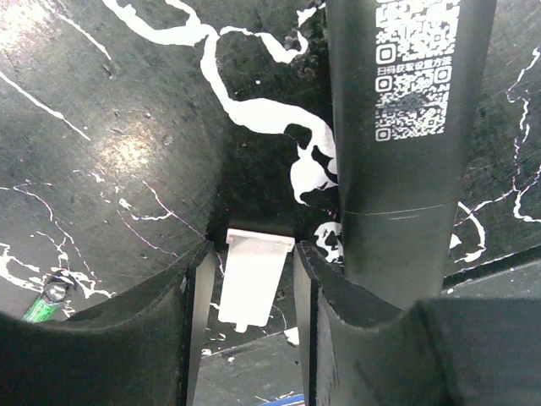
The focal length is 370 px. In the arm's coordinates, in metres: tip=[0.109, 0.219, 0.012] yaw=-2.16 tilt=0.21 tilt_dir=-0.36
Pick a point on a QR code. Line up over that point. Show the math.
QR code: pixel (416, 23)
Where the gripper would land: (252, 246)
Offset right in the image ≈ 0.041 m
Offset up in the image ≈ 0.088 m
Image right, in the arm's axes = (cos(yaw), sin(yaw)) = (cos(-2.16), sin(-2.16)) = (-0.556, -0.831)
Image up, in the arm's axes = (-sin(yaw), cos(yaw)) = (0.831, -0.556)
Move = offset right * image right + offset up * image up = 0.041 * (-0.556, -0.831) + 0.088 * (0.831, -0.556) = (0.050, -0.083) m
Goal = tip + move = (0.109, 0.219) + (0.050, -0.083) = (0.159, 0.136) m
Length of the move = sqrt(0.050^2 + (-0.083)^2) = 0.097 m
Already lined up (within 0.02 m)? 0.097 >= 0.02, so no
